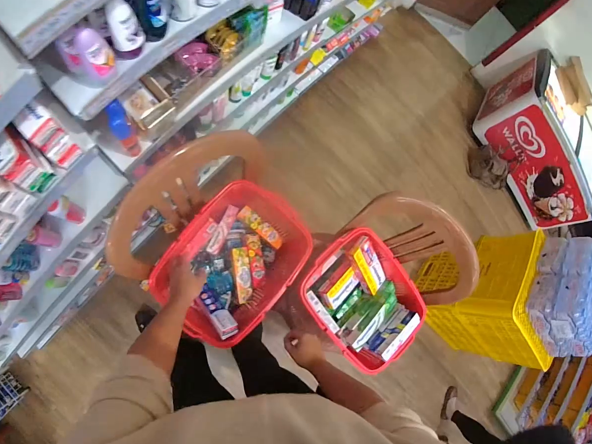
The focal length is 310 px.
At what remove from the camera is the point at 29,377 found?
3.135 feet

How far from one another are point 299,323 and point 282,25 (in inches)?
35.59

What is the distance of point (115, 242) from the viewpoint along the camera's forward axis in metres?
0.53

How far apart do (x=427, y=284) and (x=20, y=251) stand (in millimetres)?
1666

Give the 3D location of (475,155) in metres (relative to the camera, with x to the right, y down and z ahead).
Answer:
(1.215, -0.425, 1.747)

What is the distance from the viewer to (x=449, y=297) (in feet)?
2.77

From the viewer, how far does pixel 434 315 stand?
1.45 meters

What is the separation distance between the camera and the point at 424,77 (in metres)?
1.81

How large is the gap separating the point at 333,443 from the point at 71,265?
2.826 ft

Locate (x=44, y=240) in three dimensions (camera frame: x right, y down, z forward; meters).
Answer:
(-0.557, 0.042, 0.517)

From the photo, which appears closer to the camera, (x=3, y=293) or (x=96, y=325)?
(x=3, y=293)

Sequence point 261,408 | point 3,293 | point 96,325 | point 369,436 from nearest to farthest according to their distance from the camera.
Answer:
point 369,436
point 261,408
point 3,293
point 96,325

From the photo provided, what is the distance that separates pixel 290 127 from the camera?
149.5cm

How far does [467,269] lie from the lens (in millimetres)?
724

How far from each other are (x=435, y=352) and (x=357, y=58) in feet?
5.73

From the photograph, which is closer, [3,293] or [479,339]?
[3,293]

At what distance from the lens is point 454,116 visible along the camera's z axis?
73.59 inches

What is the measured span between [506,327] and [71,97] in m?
1.42

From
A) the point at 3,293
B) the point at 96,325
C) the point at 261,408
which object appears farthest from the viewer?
the point at 96,325

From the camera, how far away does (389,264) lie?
0.90 metres

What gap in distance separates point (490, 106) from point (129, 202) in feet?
7.61

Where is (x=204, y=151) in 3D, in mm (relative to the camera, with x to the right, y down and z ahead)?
(-184, -145, 597)
